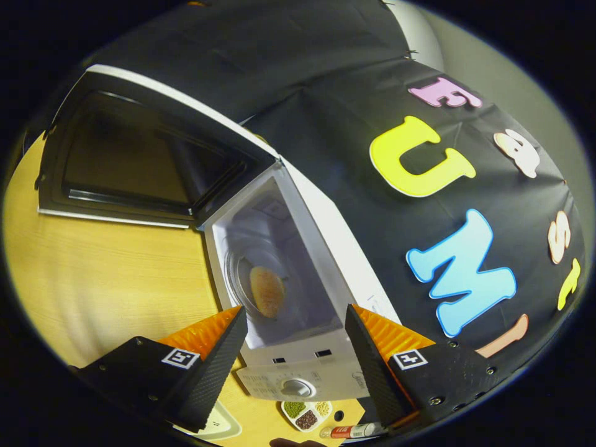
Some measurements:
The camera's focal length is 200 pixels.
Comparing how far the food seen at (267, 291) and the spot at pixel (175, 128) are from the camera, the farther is the food seen at (267, 291).
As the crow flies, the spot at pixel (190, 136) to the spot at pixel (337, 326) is 0.294 m.
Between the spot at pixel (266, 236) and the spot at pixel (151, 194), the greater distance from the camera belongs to the spot at pixel (266, 236).
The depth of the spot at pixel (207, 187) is 0.297 m.
